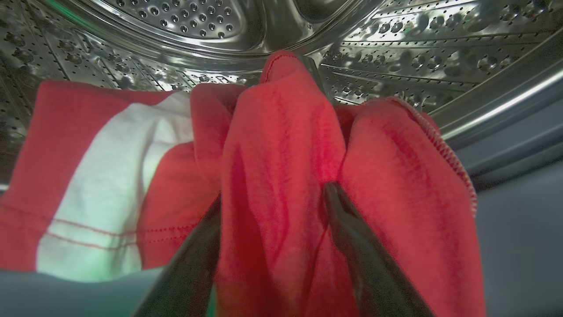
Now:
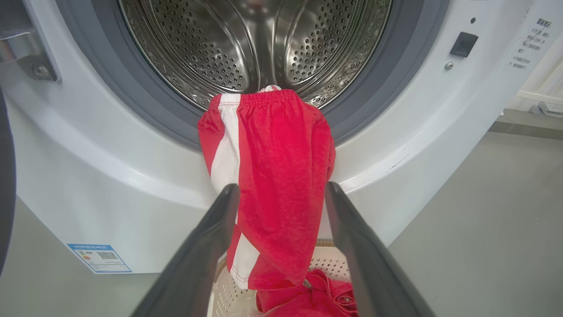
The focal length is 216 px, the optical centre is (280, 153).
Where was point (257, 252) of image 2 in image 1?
out of view
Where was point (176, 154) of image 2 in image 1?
out of view
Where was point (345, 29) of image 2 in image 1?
out of view
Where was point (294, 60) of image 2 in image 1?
out of view
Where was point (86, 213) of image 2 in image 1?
out of view
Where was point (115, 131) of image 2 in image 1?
out of view
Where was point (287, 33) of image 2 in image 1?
out of view
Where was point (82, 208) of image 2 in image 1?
out of view
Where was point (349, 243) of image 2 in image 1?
on the gripper
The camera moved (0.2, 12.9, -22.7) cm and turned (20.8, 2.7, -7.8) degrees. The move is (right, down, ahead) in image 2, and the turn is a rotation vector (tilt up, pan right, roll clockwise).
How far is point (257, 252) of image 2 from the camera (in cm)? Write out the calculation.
Match in image 1: out of view, so can't triangulate
Depth ≈ 27.0 cm
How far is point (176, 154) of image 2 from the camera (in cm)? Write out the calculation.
Match in image 1: out of view, so can't triangulate
Depth ≈ 26.2 cm
